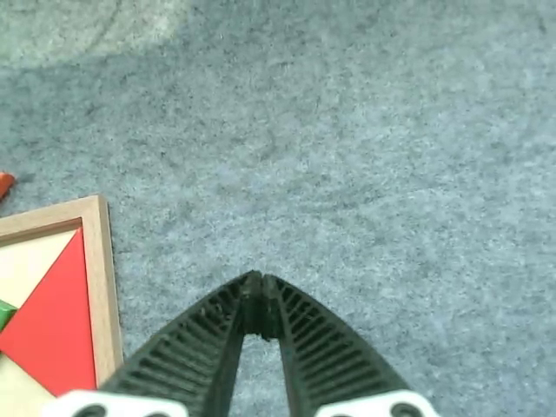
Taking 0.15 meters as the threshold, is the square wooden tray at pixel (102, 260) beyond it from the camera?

yes

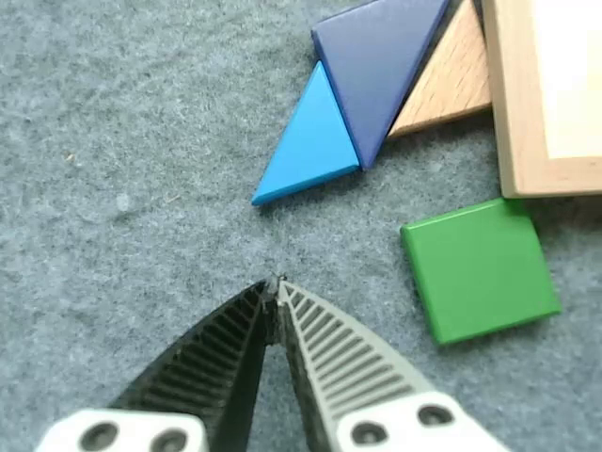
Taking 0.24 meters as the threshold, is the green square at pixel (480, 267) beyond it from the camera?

no

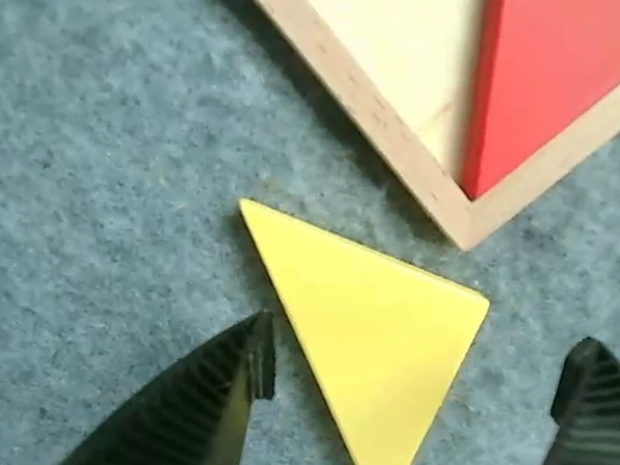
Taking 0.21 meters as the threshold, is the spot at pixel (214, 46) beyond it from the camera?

no

